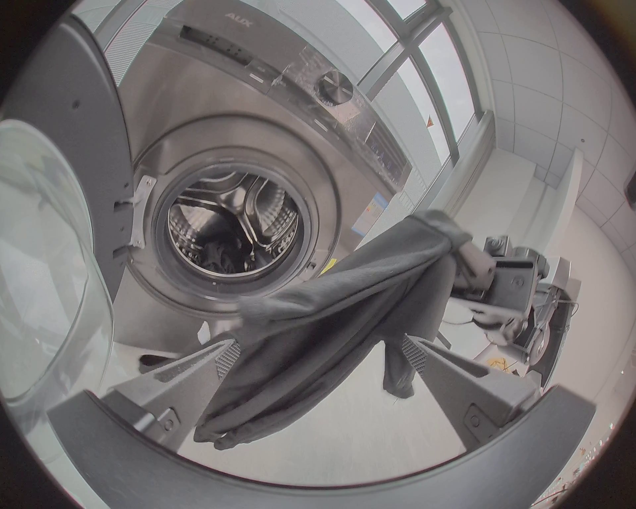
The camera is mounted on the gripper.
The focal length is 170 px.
The depth of point (328,121) is 24.0 centimeters.
From where the picture was taken, point (364,133) is about 27.6 centimeters away.
From the camera's viewpoint, the closer of point (254,288) and point (360,103) is point (360,103).
The camera sees point (226,258) at a depth of 50.9 centimeters.
Out of point (365,225) and point (380,139), the one further from the camera is point (365,225).
